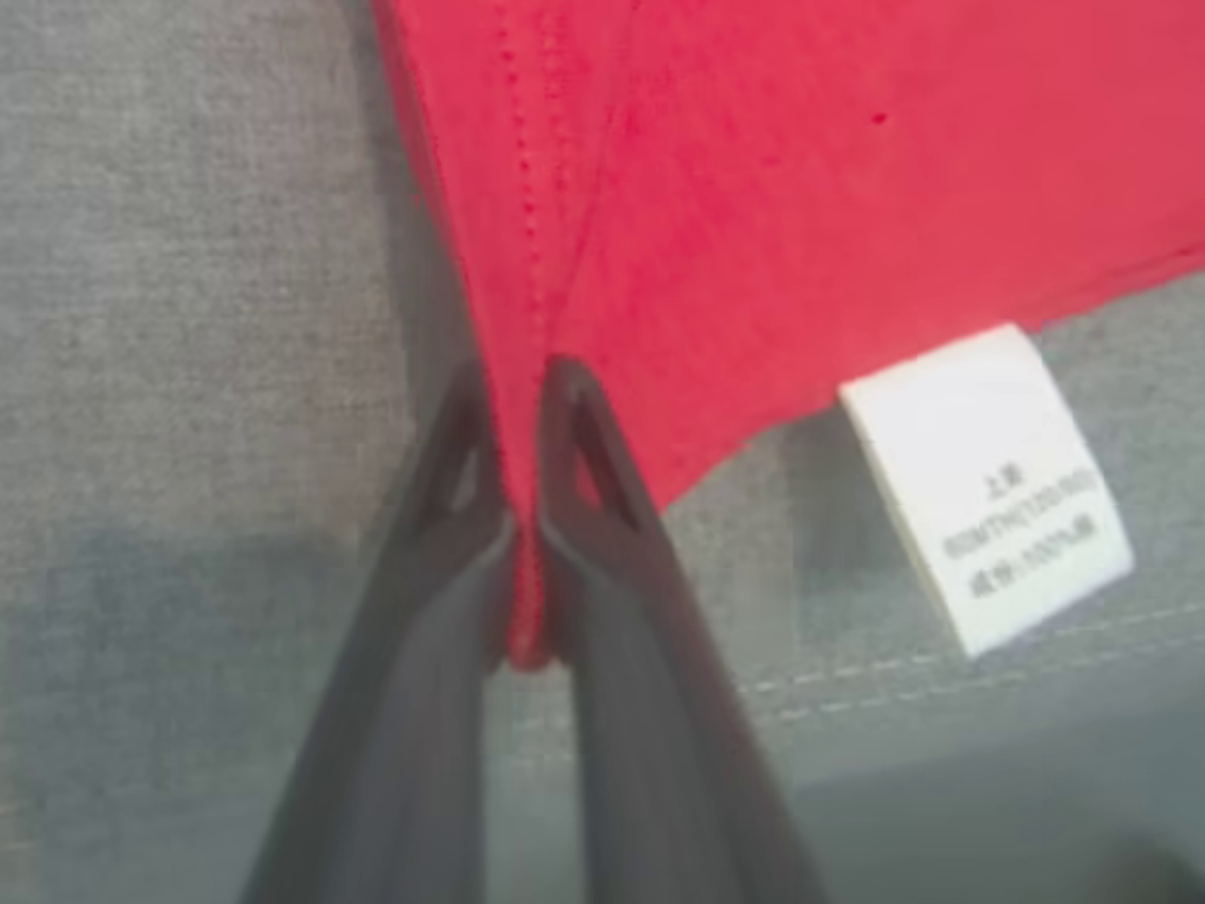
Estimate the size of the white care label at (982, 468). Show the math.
Actual span: about 3.3 cm
Opposite edges: (927, 357), (1055, 614)
Apparent span = sqrt((1055 - 927)^2 + (614 - 357)^2) = 287 px
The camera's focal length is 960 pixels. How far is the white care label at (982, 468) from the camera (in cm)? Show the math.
Depth = focal length * actual span / apparent span = 960 * 3.3 / 287 = 11.0 cm
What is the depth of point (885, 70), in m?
0.124
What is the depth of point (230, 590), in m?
0.108
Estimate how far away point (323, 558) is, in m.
0.110
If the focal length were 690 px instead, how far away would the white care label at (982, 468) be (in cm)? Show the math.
Depth = focal length * actual span / apparent span = 690 * 3.3 / 287 = 7.9 cm
